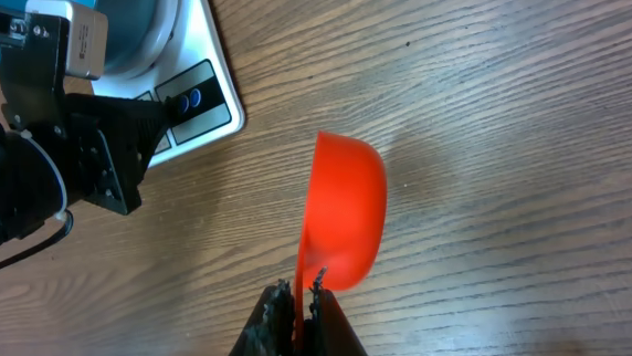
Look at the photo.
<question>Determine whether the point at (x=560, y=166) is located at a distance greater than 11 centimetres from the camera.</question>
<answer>Yes.</answer>
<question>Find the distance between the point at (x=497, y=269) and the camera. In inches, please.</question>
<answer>9.6 inches from the camera.</answer>
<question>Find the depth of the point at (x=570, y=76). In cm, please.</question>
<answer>About 21.6 centimetres.</answer>
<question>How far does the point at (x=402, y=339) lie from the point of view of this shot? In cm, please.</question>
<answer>That's 27.7 centimetres.</answer>
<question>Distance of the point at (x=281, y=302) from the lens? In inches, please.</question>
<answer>Looks like 3.1 inches.</answer>
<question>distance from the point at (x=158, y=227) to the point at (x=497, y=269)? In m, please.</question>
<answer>Roughly 0.311 metres.</answer>
